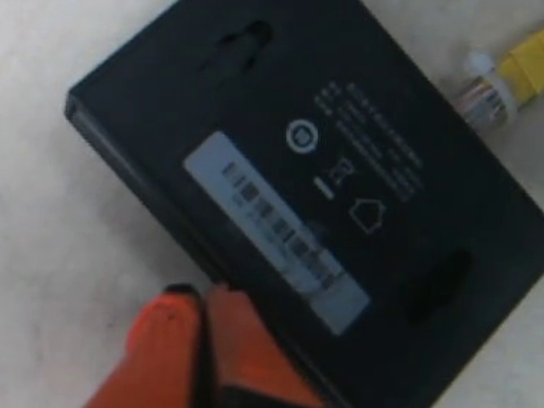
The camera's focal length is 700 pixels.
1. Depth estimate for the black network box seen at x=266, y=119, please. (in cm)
Looks like 12.6 cm.
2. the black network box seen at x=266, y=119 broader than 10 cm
No.
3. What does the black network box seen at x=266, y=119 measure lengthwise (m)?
It measures roughly 0.082 m.
